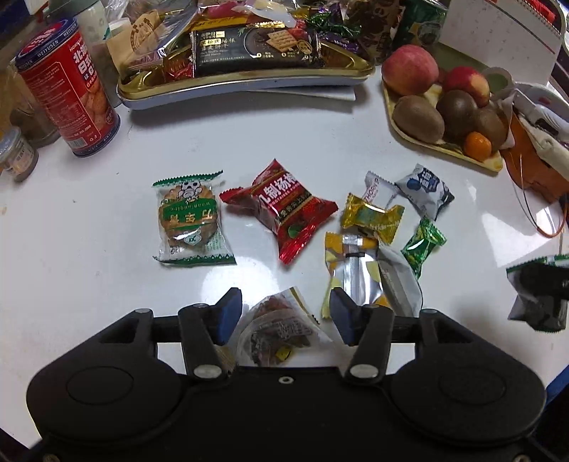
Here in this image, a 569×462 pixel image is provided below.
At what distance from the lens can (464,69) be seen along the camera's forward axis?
25.4 centimetres

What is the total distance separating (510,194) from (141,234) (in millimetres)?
453

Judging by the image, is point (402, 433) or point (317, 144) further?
point (317, 144)

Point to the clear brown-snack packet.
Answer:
(276, 331)

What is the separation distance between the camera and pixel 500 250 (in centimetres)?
23.7

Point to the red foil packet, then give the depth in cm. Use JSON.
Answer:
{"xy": [285, 210], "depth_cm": 19.1}

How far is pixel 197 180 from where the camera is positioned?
214mm

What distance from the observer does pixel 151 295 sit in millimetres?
192

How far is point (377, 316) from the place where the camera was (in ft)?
0.298

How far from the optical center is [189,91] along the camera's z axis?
22.6 centimetres

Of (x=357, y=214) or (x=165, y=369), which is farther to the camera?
(x=357, y=214)

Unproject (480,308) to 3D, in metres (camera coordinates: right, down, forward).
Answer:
(0.198, 0.079, 0.209)

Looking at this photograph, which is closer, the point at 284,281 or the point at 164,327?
the point at 164,327

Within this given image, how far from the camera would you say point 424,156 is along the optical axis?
0.273m

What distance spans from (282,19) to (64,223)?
1.077ft

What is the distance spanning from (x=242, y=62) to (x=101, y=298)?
0.836ft

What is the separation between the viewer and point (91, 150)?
23.3cm

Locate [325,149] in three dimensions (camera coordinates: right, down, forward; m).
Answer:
(0.040, -0.084, 0.261)

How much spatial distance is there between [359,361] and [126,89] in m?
0.301
